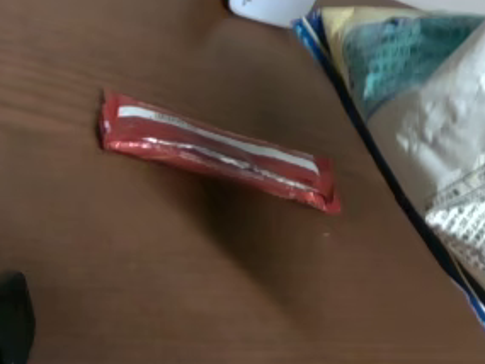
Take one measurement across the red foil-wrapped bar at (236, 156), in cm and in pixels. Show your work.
Physical size ~ 18.1 cm
Edges: (99, 118), (334, 184)
Apparent size = sqrt((334 - 99)**2 + (184 - 118)**2) = 244 px
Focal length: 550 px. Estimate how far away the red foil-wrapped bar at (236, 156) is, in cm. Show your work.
Depth = focal length * physical size / apparent size = 550 * 18.1 / 244 = 40.8 cm
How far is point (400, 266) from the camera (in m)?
0.411
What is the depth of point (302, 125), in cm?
46.9
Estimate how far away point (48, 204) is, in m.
0.301
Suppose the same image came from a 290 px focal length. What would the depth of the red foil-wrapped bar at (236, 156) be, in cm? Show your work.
Depth = focal length * physical size / apparent size = 290 * 18.1 / 244 = 21.5 cm
